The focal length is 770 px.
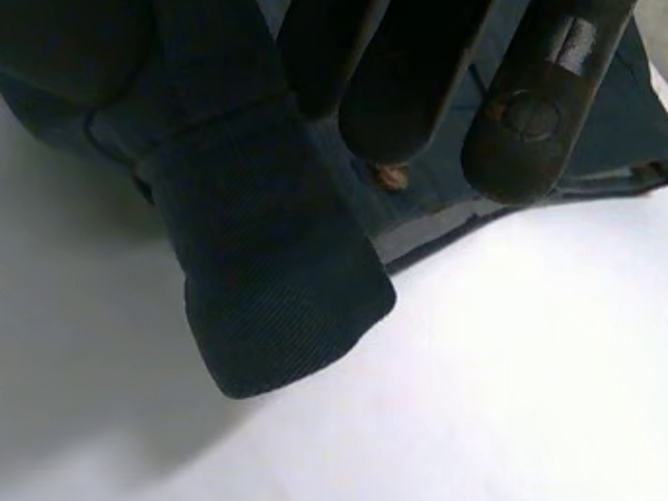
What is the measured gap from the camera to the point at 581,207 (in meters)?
0.368

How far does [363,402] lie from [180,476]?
6.0 cm

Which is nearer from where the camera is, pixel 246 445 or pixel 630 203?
pixel 246 445

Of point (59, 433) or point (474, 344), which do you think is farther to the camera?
point (474, 344)

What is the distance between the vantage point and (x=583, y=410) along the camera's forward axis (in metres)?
0.271

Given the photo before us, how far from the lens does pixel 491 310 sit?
266 mm

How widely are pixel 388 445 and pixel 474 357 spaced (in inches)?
2.18

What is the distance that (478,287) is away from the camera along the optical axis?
26.8 cm

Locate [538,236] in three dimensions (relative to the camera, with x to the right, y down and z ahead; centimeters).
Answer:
(8.3, -0.6, 32.0)

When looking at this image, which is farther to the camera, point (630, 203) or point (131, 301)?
point (630, 203)

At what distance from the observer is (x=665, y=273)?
0.391 metres

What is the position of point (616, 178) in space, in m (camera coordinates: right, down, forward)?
(0.144, -0.037, 0.401)

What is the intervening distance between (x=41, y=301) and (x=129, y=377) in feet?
0.079

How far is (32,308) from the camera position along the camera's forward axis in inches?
6.00

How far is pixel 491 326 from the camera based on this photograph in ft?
0.854

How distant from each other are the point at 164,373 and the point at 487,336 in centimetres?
12.4

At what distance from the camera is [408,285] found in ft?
0.797

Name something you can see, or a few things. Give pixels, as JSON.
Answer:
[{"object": "shorts", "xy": [265, 268]}]
